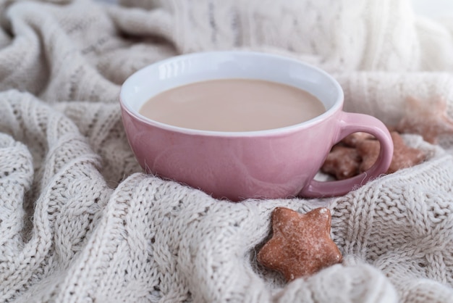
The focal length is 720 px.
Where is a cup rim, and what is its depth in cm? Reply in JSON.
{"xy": [231, 133], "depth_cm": 33.5}
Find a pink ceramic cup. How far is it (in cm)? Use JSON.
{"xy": [246, 149], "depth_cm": 33.8}
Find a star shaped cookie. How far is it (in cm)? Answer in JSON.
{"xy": [299, 243], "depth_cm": 34.1}
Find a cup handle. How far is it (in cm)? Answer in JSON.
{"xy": [363, 177], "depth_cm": 38.4}
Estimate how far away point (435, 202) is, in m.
0.350
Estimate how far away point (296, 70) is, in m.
0.409
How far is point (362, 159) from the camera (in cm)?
41.7
